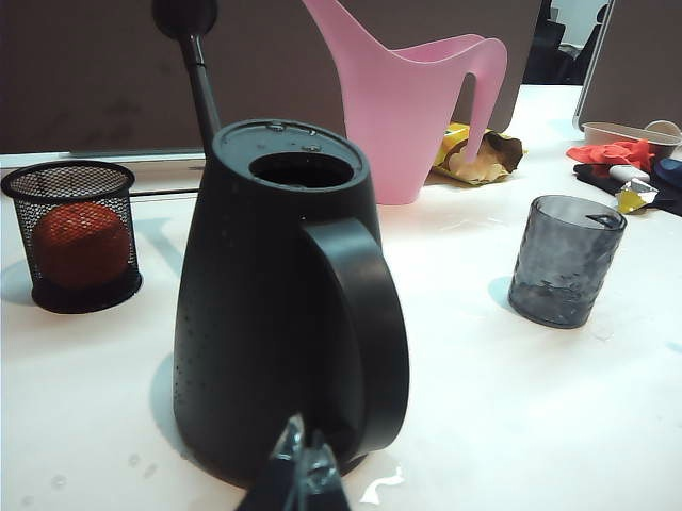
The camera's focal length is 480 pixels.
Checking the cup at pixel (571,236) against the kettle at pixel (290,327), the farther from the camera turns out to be the cup.
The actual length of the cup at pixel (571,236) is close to 12.0 cm.
